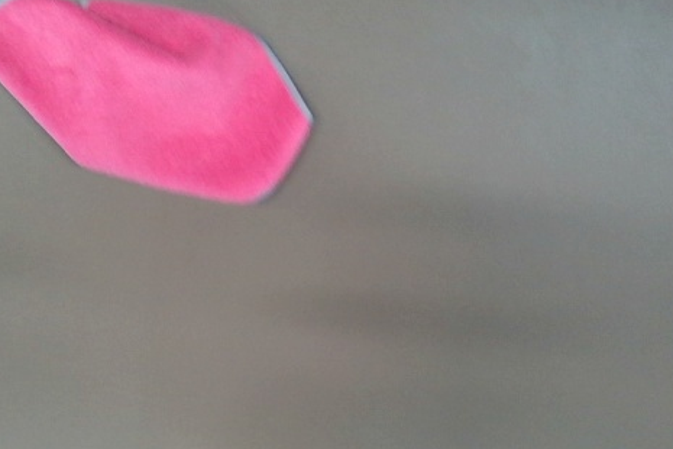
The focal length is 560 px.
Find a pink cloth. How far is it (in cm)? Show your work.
Location: (159, 97)
Opposite edges: (109, 173), (144, 5)
Span in pixels = sqrt((144 - 109)^2 + (173 - 5)^2) = 172 px
Actual span ≈ 14.0 cm
Distance = focal length * actual span / span in pixels = 560 * 14.0 / 172 = 45.6 cm
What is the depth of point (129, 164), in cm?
48.3
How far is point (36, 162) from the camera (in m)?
0.484
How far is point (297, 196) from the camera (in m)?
0.499
